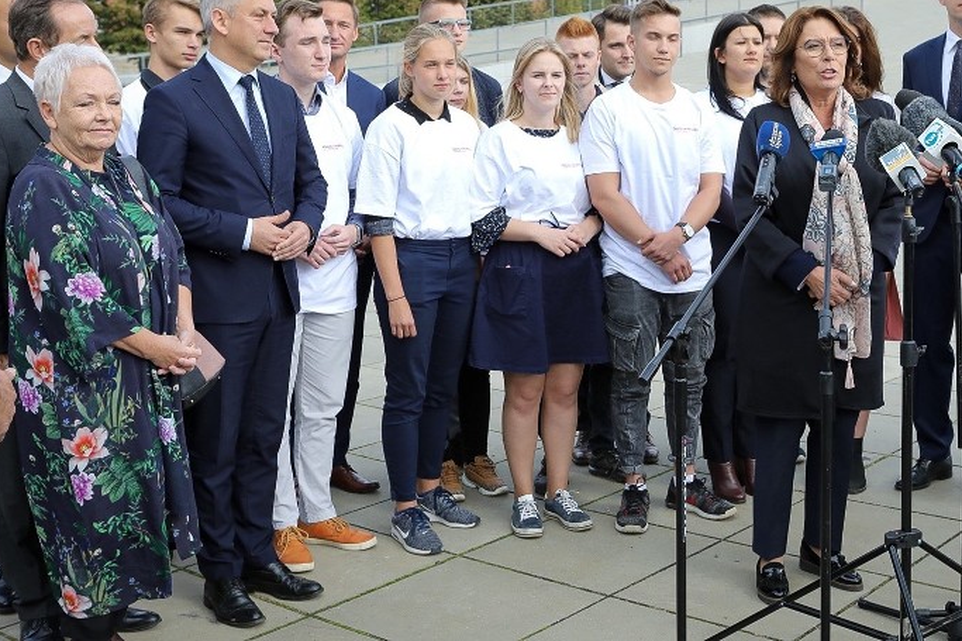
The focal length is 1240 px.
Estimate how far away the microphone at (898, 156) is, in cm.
391.4
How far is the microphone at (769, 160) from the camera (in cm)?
399.4
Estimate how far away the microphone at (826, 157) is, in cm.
381.8
